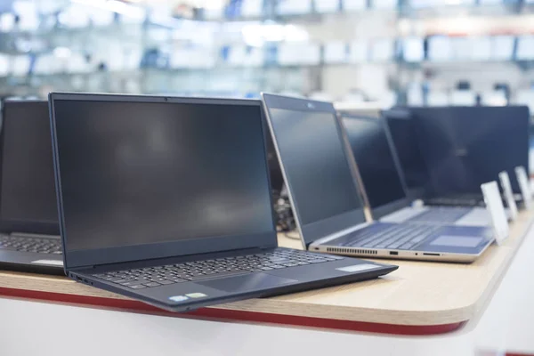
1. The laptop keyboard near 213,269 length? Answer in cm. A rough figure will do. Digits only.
32
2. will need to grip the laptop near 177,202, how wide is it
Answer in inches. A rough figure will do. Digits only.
12
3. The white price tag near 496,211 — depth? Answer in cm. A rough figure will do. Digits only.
163
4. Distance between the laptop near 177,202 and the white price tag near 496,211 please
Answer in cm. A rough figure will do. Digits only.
54
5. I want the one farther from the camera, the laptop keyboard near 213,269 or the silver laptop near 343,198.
silver laptop
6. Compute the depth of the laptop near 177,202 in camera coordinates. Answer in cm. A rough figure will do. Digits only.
141
